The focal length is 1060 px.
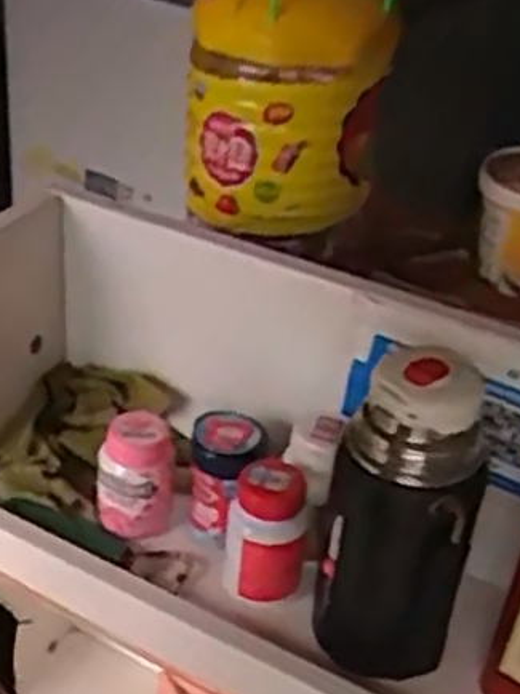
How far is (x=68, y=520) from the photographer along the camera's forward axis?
0.673 meters

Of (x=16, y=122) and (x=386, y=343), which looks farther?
(x=16, y=122)

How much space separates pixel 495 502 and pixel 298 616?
133 mm

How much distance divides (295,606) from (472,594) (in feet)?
0.398

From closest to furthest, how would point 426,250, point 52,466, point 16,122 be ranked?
1. point 52,466
2. point 426,250
3. point 16,122

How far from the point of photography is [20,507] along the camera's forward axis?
67.8 centimetres

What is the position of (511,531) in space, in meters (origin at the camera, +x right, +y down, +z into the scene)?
(0.148, 0.110, 0.637)

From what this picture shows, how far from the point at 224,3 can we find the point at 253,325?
8.25 inches

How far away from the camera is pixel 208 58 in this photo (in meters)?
0.732

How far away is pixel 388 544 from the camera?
1.804 ft

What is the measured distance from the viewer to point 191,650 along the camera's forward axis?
61.3 cm

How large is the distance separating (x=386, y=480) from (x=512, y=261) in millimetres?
417

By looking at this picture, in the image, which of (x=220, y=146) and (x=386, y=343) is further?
(x=220, y=146)

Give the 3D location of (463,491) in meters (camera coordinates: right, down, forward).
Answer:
(0.096, 0.070, 0.514)

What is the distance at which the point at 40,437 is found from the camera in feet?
2.287

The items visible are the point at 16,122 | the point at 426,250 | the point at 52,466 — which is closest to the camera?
the point at 52,466

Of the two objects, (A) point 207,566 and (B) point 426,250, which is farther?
(B) point 426,250

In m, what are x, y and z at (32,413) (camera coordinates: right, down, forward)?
(-0.151, 0.044, 0.698)

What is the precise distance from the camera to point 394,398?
50.8 cm

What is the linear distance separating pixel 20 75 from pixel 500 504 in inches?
58.08

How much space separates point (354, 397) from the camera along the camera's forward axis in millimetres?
615

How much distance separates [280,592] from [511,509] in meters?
0.143

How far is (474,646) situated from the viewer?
2.254ft
